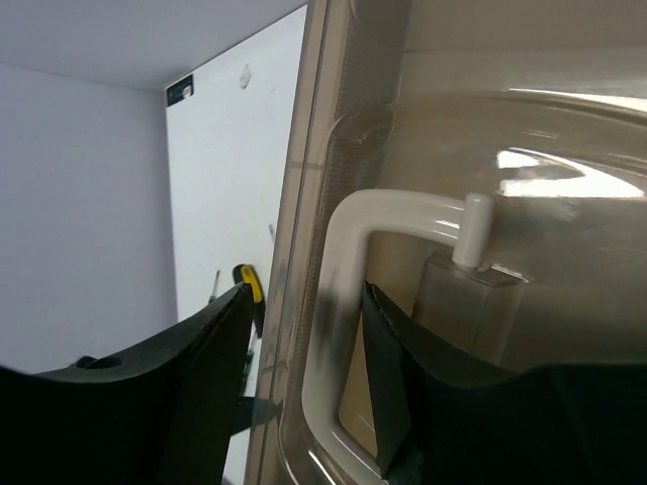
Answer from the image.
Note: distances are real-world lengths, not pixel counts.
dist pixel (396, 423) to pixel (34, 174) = 75.5 cm
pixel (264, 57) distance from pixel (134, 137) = 36.0 cm
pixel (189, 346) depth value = 8.7 cm
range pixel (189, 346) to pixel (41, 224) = 71.5 cm
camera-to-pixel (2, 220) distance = 61.3 cm
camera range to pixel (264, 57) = 51.7 cm
